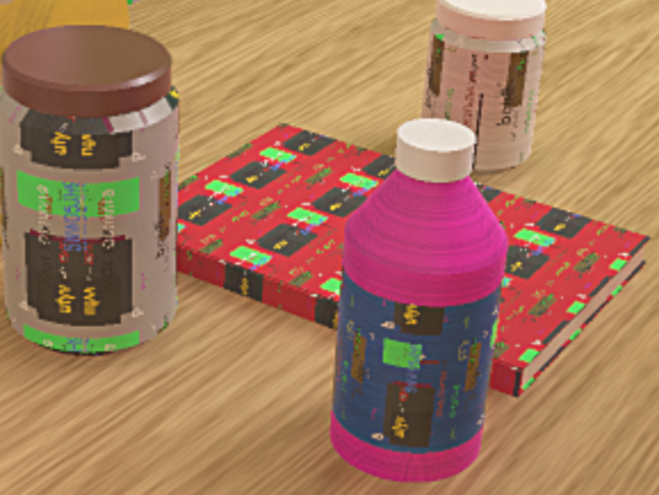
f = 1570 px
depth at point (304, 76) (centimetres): 102.0
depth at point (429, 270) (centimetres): 59.8
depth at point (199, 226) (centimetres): 79.7
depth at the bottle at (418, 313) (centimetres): 60.6
